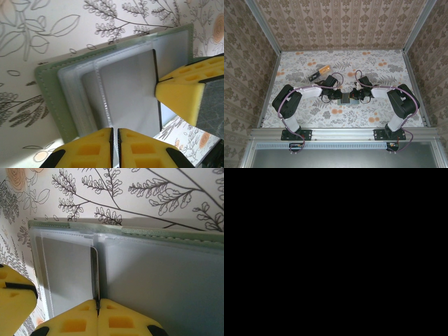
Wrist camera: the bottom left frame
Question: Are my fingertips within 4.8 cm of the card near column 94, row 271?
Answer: Yes

